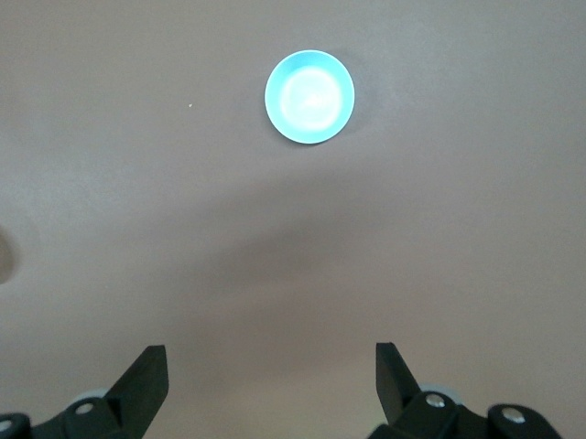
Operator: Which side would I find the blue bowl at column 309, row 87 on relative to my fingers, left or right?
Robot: Right.
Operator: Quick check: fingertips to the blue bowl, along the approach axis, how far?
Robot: Around 14.3 in.
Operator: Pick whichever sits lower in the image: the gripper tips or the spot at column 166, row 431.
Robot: The spot at column 166, row 431.
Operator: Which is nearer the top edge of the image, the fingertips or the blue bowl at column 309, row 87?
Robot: The blue bowl at column 309, row 87.
